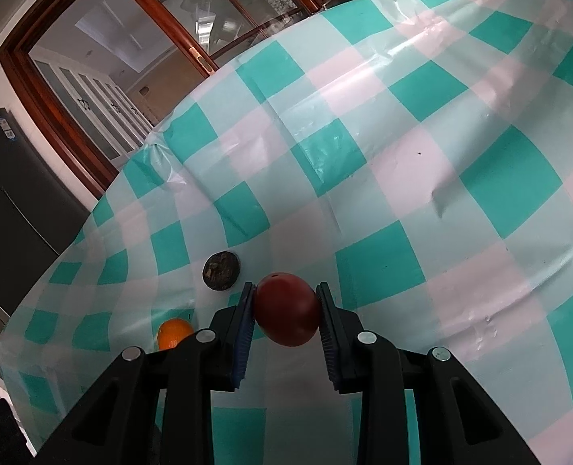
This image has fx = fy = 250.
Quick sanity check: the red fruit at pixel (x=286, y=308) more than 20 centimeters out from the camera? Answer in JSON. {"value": false}
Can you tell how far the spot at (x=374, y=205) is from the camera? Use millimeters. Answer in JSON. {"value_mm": 185}
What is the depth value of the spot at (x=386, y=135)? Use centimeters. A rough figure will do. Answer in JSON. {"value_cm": 19}
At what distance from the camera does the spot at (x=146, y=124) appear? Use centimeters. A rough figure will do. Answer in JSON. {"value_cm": 264}
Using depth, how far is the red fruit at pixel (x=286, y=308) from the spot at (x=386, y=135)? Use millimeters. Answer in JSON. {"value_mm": 166}
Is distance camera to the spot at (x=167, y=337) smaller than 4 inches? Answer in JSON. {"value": false}
